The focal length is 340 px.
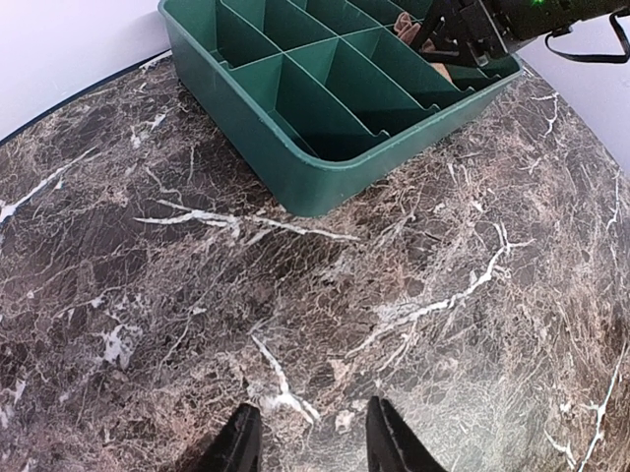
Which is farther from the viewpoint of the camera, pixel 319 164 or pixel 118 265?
pixel 118 265

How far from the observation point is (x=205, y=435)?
0.182 metres

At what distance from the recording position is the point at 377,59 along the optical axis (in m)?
0.304

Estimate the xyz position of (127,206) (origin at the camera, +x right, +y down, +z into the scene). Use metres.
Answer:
(-0.138, -0.023, 0.234)

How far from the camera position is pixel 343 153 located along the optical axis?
0.243 m

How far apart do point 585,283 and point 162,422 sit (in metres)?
0.418

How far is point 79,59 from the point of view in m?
0.257

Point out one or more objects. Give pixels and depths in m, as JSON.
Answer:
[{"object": "bench", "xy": [148, 295], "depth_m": 0.212}]

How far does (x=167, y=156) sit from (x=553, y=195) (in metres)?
0.414

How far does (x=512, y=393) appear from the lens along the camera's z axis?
0.224 metres

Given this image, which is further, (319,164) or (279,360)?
(279,360)

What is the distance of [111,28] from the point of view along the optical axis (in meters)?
0.258

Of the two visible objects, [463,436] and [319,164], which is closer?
[319,164]

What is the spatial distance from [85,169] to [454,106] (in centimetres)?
29.7

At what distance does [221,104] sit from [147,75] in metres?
0.140

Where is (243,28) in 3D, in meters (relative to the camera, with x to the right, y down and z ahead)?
(-0.056, -0.184, 0.254)

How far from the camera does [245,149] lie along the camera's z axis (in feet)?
0.803

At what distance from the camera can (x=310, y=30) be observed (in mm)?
273
